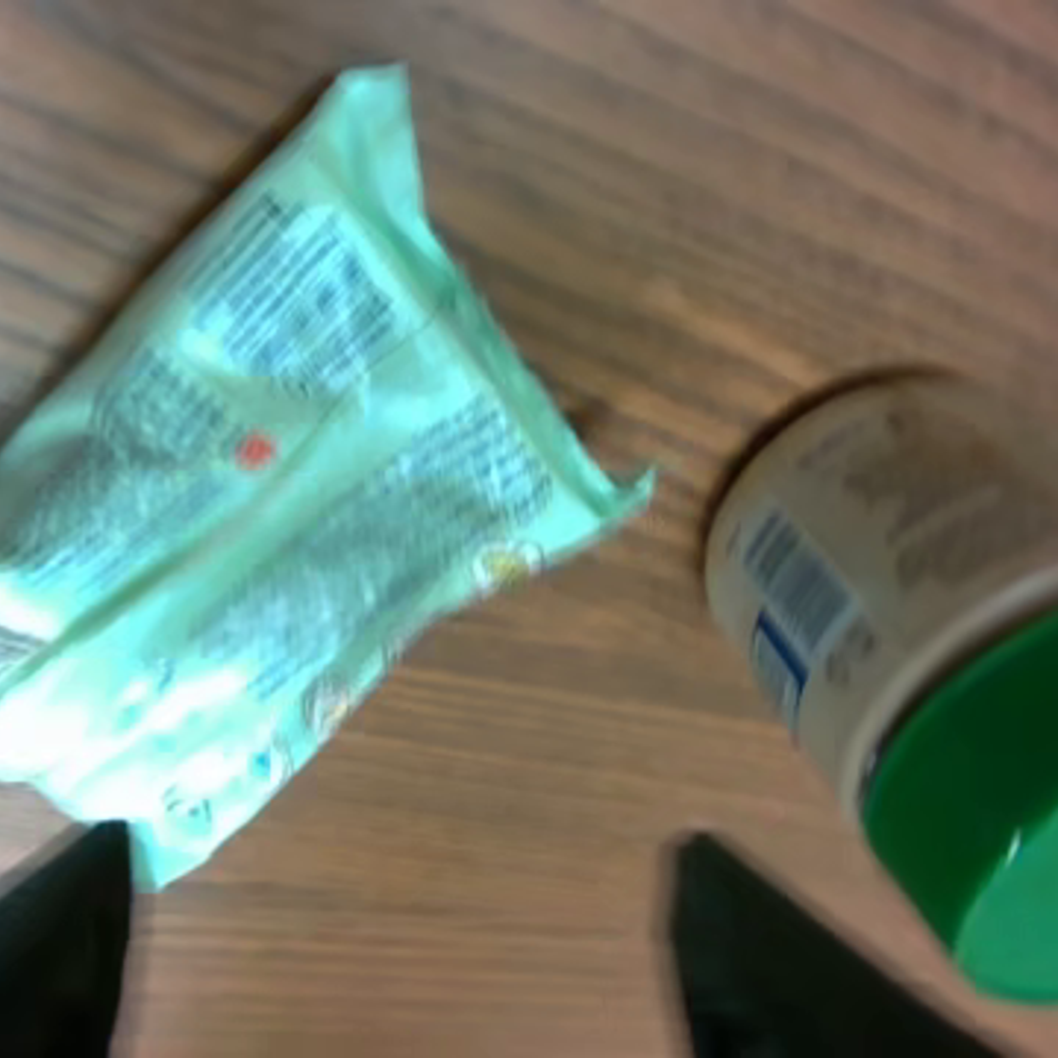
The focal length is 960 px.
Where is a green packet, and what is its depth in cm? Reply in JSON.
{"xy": [298, 468], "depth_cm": 13.9}
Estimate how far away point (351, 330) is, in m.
0.131
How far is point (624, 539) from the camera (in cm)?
18.5
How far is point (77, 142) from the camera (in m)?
0.130
